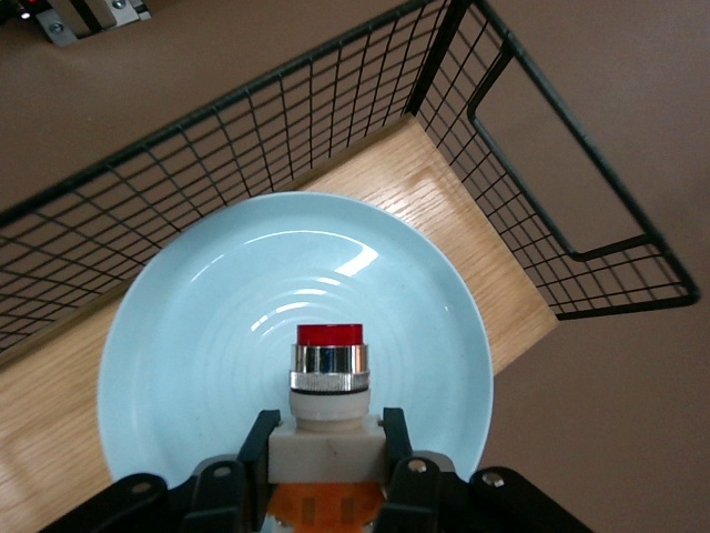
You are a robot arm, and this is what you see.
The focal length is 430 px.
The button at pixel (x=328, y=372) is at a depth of 0.146 m.
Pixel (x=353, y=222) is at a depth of 0.256 m.
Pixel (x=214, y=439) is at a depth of 0.242 m.
